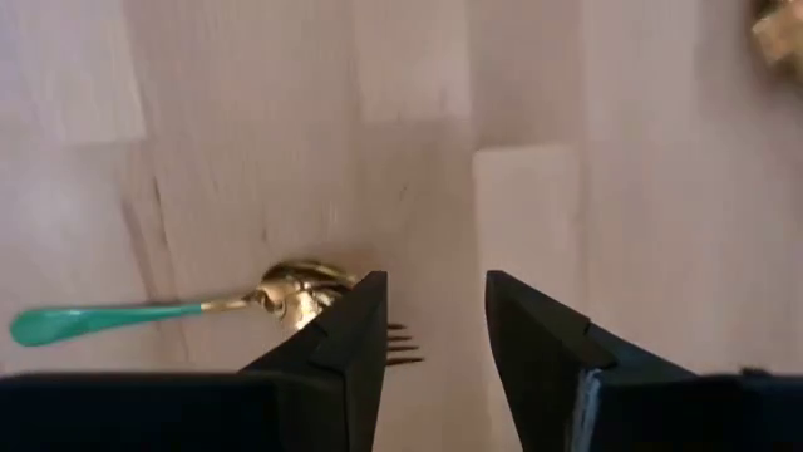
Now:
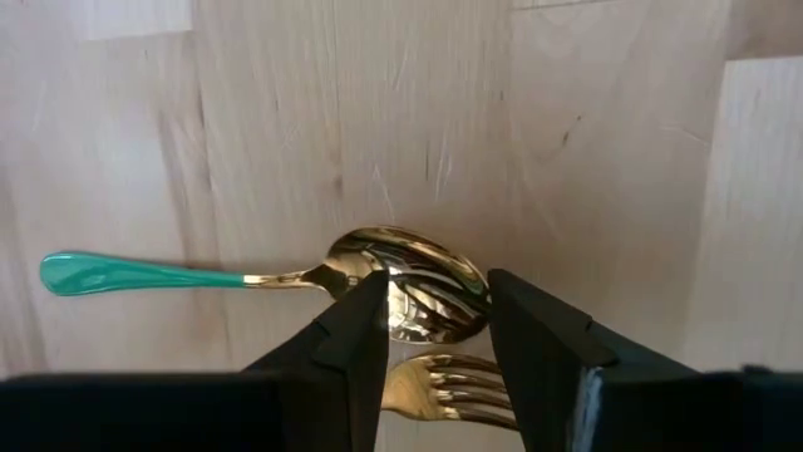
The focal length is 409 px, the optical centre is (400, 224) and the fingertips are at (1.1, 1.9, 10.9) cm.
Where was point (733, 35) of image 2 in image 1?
[474, 137]
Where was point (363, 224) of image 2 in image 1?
[283, 258]
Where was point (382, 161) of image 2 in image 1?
[291, 217]
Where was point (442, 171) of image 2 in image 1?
[331, 220]
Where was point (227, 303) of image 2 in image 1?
[185, 326]
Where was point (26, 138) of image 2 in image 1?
out of view
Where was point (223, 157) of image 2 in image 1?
[178, 223]
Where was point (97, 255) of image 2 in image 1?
[67, 308]
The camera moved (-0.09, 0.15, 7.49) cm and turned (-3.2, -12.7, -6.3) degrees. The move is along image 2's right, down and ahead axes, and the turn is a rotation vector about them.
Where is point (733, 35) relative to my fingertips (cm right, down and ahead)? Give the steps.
Match in image 1: (474, 137)
Lens distortion: small
Without the rotation = (474, 137) rotated by (3.2, 12.7, 6.3) degrees = (586, 120)
Shift in x = 586 - 733 = -147 px
Pixels from centre = 586 - 400 = 186 px
Depth = (focal length * move right - pixels from centre * move ahead) / shift = (409 * (-0.09) - 186 * 7.49) / (-147) = (-36.81 - 1393.14) / (-147) = -1429.95 / (-147) = 9.7 cm
Right of the camera = (x - centre x) * depth / focal length = (733 - 400) * 9.7 / 409 = 7.9 cm
Down from the camera = (y - centre y) * depth / focal length = (35 - 224) * 9.7 / 409 = -4.5 cm
From the fingertips = (right, down, depth) - fingertips = (7.9, -4.5, 9.7) - (1.1, 1.9, 10.9) = (6.8, -6.4, -1.2) cm
Between the fingers? no
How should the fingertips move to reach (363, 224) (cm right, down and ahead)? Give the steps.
Match in image 1: (283, 258)
Lens distortion: small
Without the rotation = (283, 258) rotated by (3.2, 12.7, 6.3) degrees = (375, 227)
Shift in x = 375 - 363 = 12 px
Pixels from centre = 375 - 400 = -25 px
Depth = (focal length * move right - pixels from centre * move ahead) / shift = (409 * (-0.09) - (-25) * 7.49) / 12 = (-36.81 - (-187.25)) / 12 = 150.44 / 12 = 12.5 cm
Right of the camera = (x - centre x) * depth / focal length = (363 - 400) * 12.5 / 409 = -1.1 cm
Down from the camera = (y - centre y) * depth / focal length = (224 - 224) * 12.5 / 409 = 0.0 cm
From the fingertips = (right, down, depth) - fingertips = (-1.1, 0.0, 12.5) - (1.1, 1.9, 10.9) = (-2.2, -1.9, 1.6) cm
Between the fingers? no
